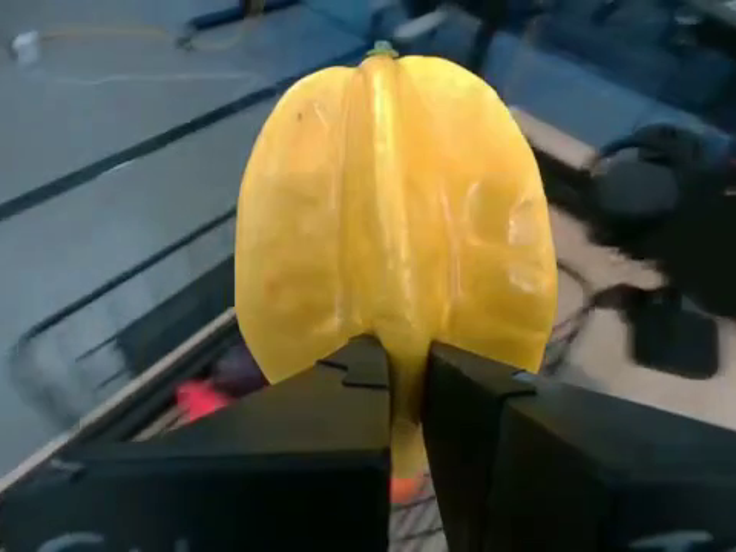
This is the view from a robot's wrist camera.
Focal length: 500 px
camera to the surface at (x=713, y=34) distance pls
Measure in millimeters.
It's about 856 mm away.
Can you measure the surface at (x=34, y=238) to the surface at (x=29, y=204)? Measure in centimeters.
Just about 17.0 cm.
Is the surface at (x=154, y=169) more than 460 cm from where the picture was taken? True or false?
false
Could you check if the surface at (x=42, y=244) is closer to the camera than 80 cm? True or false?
false
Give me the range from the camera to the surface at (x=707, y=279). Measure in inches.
Roughly 10.5 in from the viewpoint.
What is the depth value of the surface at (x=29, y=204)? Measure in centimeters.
I'd estimate 160.1 cm.
